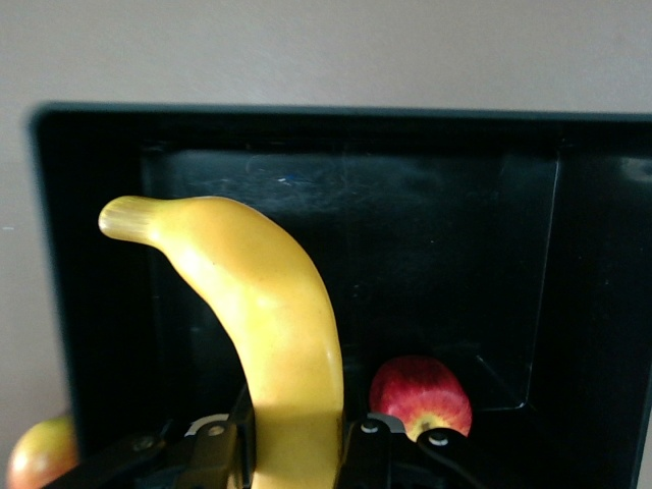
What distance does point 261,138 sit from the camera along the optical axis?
0.258 metres

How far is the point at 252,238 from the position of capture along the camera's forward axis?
0.136 metres

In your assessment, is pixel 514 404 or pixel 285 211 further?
pixel 514 404

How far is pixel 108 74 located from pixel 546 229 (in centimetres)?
33.2

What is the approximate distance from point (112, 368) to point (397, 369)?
193mm

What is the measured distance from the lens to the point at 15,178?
26.8 cm

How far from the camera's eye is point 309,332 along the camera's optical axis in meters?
0.130

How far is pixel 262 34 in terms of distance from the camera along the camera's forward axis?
0.847 feet

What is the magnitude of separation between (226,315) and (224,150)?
0.558 ft

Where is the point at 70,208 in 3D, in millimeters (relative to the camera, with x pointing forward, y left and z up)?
(198, 131, 21)

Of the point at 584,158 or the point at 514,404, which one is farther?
the point at 514,404

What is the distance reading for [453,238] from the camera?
29.9 centimetres

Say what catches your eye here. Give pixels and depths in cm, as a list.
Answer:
- apple [420,394]: 27.6 cm
- banana [267,337]: 12.8 cm

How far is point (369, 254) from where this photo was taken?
297 millimetres

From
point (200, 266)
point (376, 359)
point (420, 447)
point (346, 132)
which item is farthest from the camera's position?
point (376, 359)

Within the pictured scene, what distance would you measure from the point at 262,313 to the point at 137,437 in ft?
0.161

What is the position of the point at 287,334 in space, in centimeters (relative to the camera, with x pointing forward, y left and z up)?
(12.8, 1.3, -2.8)

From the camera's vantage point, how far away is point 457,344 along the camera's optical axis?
321 mm
